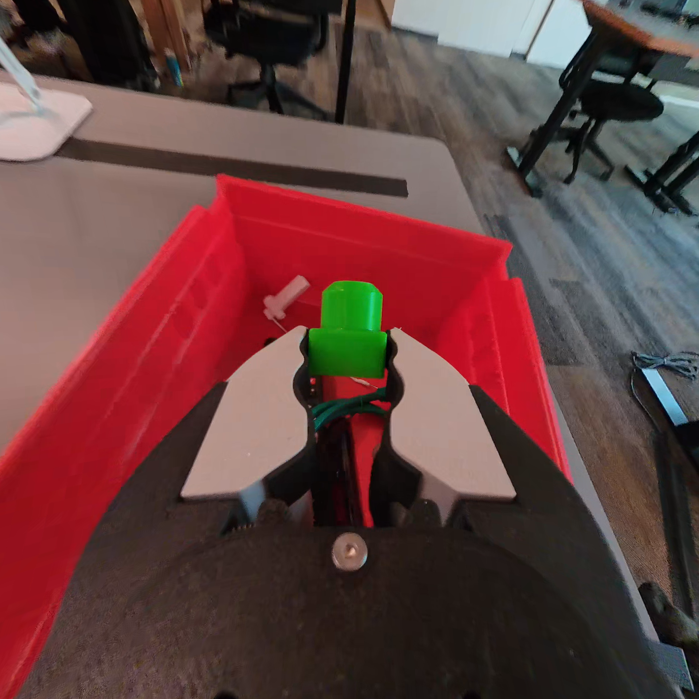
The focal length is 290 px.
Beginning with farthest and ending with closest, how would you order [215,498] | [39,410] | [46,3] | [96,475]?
[46,3] → [96,475] → [39,410] → [215,498]

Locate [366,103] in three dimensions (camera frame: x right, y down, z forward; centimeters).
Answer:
(13.0, -189.4, 225.6)

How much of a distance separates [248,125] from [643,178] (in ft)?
10.367

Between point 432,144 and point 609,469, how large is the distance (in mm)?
1181

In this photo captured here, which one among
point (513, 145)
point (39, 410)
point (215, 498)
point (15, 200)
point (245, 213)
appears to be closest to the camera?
point (215, 498)

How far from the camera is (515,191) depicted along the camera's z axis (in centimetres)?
189.9

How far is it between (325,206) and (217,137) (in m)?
0.329

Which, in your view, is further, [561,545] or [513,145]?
[513,145]

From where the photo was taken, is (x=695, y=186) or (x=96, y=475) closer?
(x=96, y=475)

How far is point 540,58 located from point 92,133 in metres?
5.193

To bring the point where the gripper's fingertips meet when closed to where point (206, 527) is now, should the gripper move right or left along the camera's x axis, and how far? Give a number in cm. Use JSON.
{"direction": "left", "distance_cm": 2.7}

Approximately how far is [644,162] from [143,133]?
143.08 inches

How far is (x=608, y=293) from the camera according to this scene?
149.7cm

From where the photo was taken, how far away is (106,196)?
1.044 ft

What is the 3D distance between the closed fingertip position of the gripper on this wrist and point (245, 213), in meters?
0.142

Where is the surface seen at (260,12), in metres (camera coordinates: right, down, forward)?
(-0.395, -1.498, 1.305)

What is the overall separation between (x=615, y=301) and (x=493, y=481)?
6.354 ft

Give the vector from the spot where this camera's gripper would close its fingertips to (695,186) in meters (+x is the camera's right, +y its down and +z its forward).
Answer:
(2.752, -1.289, 2.190)

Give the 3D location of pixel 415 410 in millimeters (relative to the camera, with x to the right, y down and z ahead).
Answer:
(19, 17, 83)

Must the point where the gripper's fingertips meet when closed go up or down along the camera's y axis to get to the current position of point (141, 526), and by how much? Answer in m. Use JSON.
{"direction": "down", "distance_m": 0.042}

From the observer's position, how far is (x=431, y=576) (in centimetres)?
4.7

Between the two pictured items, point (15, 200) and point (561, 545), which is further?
point (15, 200)

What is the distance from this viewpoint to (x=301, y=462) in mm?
70

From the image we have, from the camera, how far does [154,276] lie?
0.500 ft

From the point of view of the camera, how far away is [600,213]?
75.06 inches

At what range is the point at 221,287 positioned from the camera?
220 mm

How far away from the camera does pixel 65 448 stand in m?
0.119
